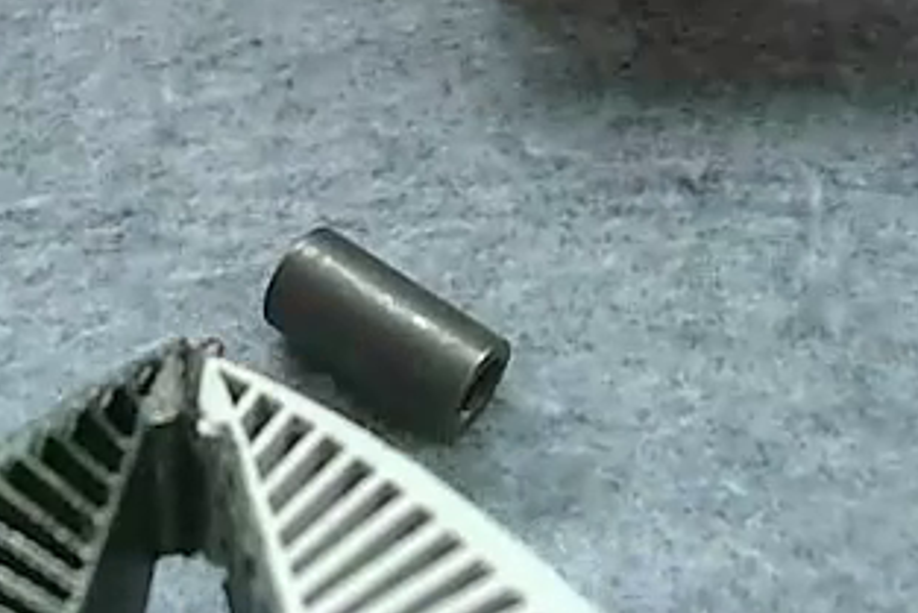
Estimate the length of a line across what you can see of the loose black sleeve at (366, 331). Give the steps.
Actual span ≈ 3.7 cm
Opposite edges: (275, 272), (484, 407)
Span in the image = √((484 − 275)² + (407 − 272)²) = 249 px
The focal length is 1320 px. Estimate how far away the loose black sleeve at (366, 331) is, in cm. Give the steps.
Distance from the camera = focal length × actual span / span in the image = 1320 × 3.7 / 249 = 19.6 cm
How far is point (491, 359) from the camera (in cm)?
19.0
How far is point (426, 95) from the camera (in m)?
0.234
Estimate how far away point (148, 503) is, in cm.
11.7
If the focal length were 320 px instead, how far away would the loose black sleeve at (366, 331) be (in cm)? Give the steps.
Distance from the camera = focal length × actual span / span in the image = 320 × 3.7 / 249 = 4.8 cm
